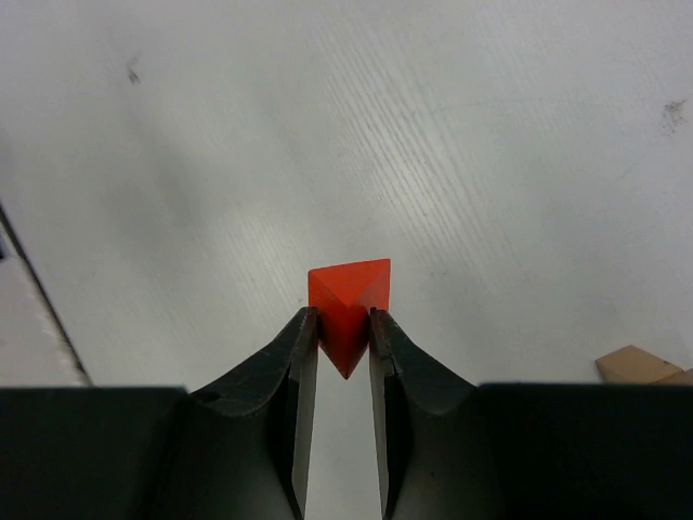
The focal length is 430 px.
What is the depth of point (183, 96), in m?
0.296
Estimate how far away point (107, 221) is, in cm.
30.9
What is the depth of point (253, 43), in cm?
28.8
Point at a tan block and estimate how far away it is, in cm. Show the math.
Position in the image: (626, 365)
Edges: (597, 364), (672, 364)
Span in pixels = 672 - 597 = 75 px
Actual span: about 4.2 cm
Depth = focal length * actual span / span in pixels = 430 * 4.2 / 75 = 24.1 cm
